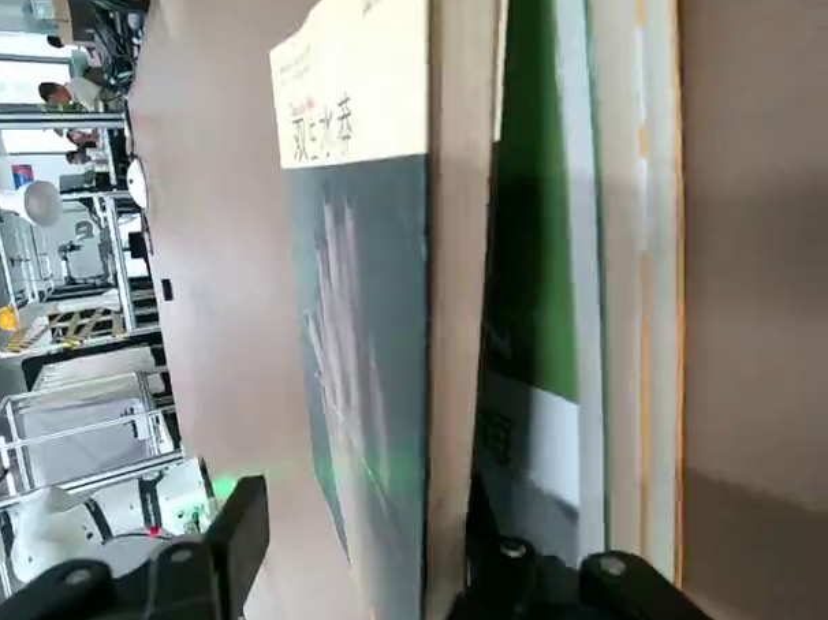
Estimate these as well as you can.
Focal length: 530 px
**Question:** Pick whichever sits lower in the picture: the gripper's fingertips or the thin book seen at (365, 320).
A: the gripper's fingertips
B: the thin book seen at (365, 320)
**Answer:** A

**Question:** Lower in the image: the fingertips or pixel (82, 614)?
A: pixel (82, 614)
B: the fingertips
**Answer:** A

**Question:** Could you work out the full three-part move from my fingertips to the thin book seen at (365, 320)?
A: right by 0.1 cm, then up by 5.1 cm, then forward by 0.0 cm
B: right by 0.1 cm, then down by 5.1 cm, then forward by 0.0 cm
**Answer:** A

